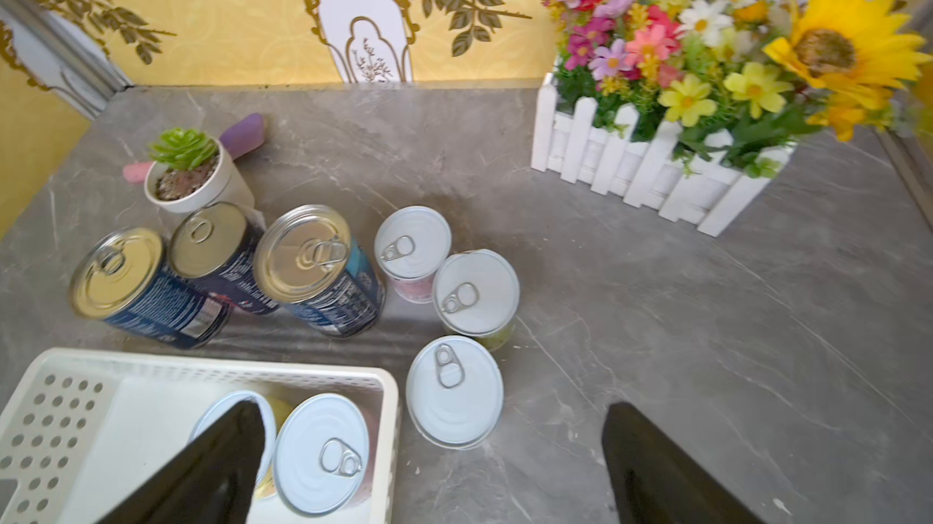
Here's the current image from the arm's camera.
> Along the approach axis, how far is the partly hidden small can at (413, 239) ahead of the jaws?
24.6 cm
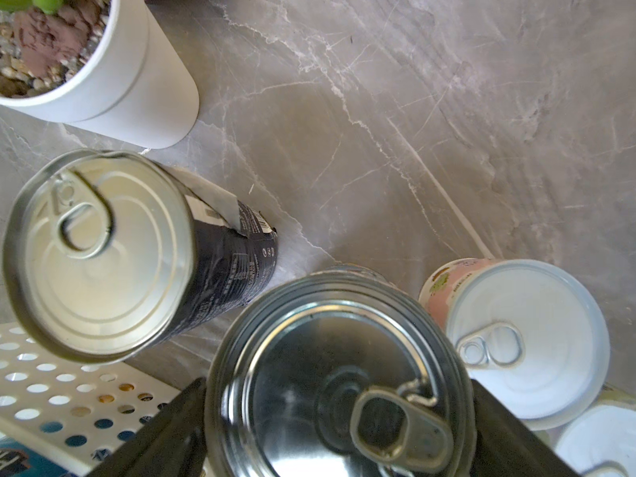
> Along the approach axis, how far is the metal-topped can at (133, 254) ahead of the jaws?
2.3 cm
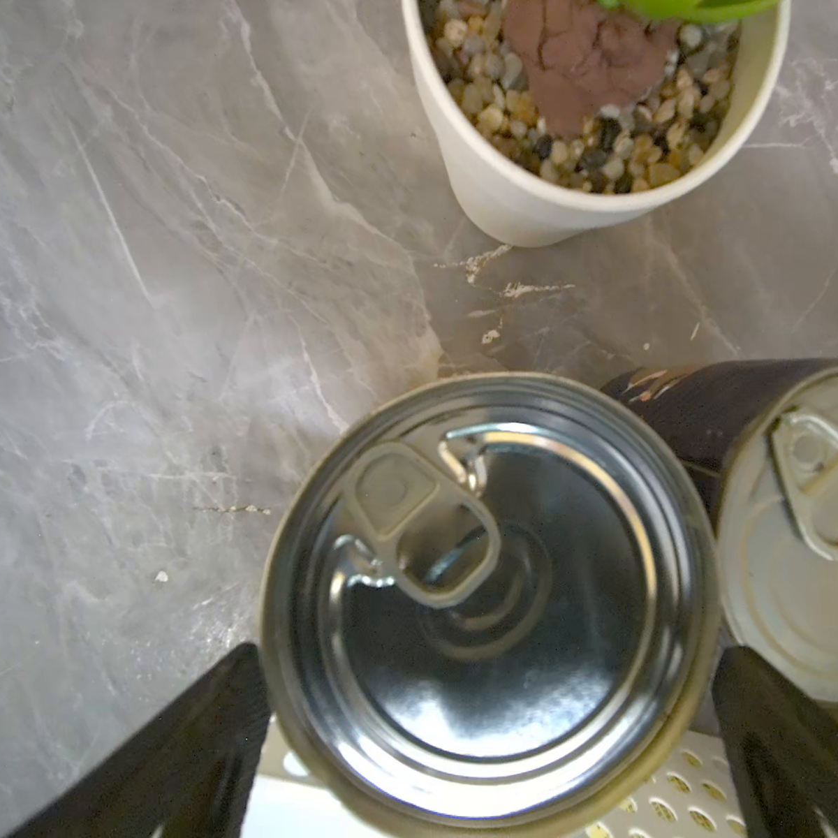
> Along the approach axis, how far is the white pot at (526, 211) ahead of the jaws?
6.9 cm
